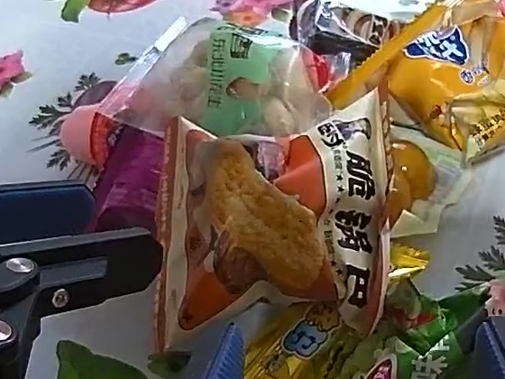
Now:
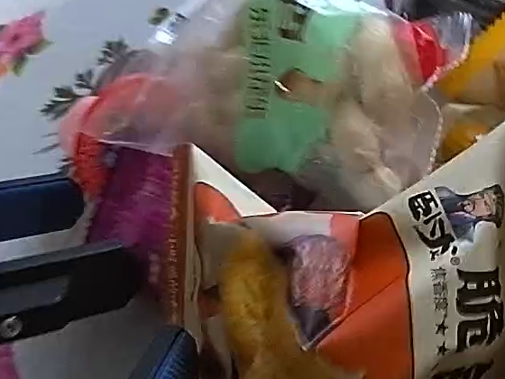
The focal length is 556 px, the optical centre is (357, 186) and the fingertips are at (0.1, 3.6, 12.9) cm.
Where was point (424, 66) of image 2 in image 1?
[320, 79]
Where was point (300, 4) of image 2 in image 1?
[244, 37]
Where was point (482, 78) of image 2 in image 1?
[357, 93]
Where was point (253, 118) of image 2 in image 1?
[212, 108]
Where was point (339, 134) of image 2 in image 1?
[269, 115]
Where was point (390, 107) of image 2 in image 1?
[300, 101]
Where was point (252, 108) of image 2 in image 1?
[212, 101]
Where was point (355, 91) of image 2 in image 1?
[279, 91]
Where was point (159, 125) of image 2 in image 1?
[144, 117]
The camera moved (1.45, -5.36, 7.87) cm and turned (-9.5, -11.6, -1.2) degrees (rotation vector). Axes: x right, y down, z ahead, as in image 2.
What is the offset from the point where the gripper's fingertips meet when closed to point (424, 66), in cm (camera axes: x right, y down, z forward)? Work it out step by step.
Match in image 1: (320, 79)
Lens distortion: small
Without the rotation = (320, 79) rotated by (9.5, 11.6, 1.2) degrees = (438, -22)
Shift in y = -22 − 66 = -88 px
Pixels from centre = -22 − 186 = -208 px
Depth = (focal length × move down − pixels from centre × move ahead) / shift = (556 × (-5.36) − (-208) × 7.87) / (-88) = (-2980.16 − (-1636.96)) / (-88) = -1343.2 / (-88) = 15.3 cm
Right of the camera = (x − centre x) × depth / focal length = (424 − 357) × 15.3 / 556 = 1.8 cm
Down from the camera = (y − centre y) × depth / focal length = (66 − 186) × 15.3 / 556 = -3.3 cm
From the fingertips = (right, down, depth) − fingertips = (1.8, -3.3, 15.3) − (0.1, 3.6, 12.9) = (1.7, -6.9, 2.4) cm
Would the fingertips close on that exact spot? no
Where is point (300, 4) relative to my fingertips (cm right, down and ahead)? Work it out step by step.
Match in image 1: (244, 37)
Lens distortion: small
Without the rotation = (244, 37) rotated by (9.5, 11.6, 1.2) degrees = (359, -65)
Shift in y = -65 − 4 = -69 px
Pixels from centre = -65 − 186 = -251 px
Depth = (focal length × move down − pixels from centre × move ahead) / shift = (556 × (-5.36) − (-251) × 7.87) / (-69) = (-2980.16 − (-1975.37)) / (-69) = -1004.79 / (-69) = 14.6 cm
Right of the camera ≈ -1.5 cm
Down from the camera ≈ -5.0 cm
From the fingertips = (right, down, depth) − fingertips = (-1.5, -5.0, 14.6) − (0.1, 3.6, 12.9) = (-1.6, -8.6, 1.7) cm
Would the fingertips close on that exact spot? no
